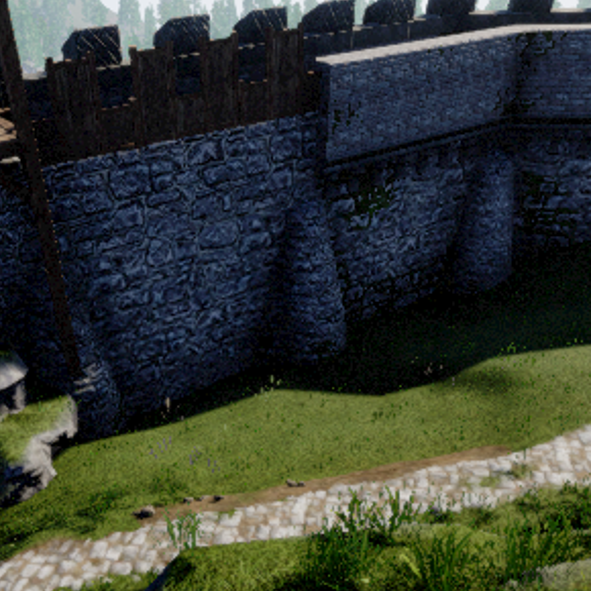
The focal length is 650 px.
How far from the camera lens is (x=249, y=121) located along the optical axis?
19.2 meters

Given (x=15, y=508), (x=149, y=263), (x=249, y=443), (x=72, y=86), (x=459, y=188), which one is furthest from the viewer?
(x=459, y=188)

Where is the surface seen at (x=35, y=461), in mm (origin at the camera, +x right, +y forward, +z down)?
(-6243, 14568, 3947)

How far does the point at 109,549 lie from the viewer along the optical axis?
11.8 m

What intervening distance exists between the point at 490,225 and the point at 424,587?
2125cm

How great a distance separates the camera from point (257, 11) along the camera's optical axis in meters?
22.6

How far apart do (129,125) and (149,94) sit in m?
0.87

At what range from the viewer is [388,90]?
2134cm

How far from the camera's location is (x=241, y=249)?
20609 millimetres

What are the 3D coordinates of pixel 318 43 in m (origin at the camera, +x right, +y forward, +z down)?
(0.56, 24.22, -8.05)

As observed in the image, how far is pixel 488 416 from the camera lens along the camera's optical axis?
1778cm

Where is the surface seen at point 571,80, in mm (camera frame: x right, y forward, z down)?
(8790, 24657, -6634)

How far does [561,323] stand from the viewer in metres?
22.5

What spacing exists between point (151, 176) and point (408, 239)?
1084cm

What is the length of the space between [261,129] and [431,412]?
9.23 metres

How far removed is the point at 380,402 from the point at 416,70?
9.89m

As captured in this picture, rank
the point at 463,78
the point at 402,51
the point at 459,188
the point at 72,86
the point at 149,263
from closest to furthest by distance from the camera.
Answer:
the point at 72,86, the point at 149,263, the point at 402,51, the point at 463,78, the point at 459,188

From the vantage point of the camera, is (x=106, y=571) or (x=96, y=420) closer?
(x=106, y=571)

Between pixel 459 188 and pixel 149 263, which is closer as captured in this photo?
pixel 149 263

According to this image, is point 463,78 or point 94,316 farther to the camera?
point 463,78

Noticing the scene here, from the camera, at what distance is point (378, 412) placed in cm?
1909

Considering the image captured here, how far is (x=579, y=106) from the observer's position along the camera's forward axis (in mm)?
24959

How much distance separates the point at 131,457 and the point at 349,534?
10826 mm
